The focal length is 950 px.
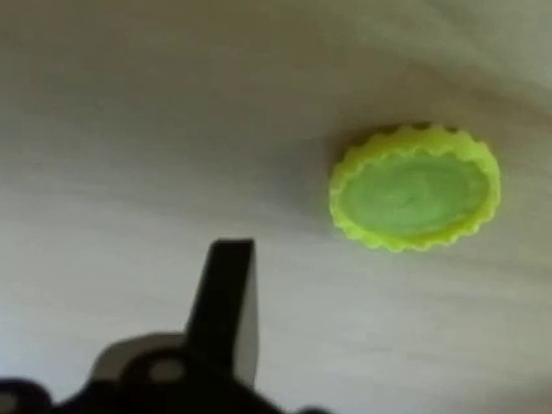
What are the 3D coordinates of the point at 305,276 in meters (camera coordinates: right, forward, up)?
(0.007, 0.206, -0.015)

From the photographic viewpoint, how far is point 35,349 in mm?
230

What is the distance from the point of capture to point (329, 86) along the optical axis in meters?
0.16

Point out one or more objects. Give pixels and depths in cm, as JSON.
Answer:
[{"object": "single yellow disc", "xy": [416, 189], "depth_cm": 17.2}]

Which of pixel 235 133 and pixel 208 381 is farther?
pixel 235 133

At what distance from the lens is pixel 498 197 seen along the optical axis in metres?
0.18

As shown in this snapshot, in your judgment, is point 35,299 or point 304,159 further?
point 35,299

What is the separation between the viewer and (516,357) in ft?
0.79

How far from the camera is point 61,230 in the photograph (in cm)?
19.1

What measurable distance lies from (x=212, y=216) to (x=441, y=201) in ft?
0.15

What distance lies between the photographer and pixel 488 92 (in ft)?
0.52

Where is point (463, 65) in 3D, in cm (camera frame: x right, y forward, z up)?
(3.1, 15.4, 2.3)

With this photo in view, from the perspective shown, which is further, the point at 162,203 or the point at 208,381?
the point at 162,203

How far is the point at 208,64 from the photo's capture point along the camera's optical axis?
0.15 meters

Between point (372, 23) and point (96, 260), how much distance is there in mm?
85

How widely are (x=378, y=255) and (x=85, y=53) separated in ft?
0.26

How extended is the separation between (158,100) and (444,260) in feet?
0.25

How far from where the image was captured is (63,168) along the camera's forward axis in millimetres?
175
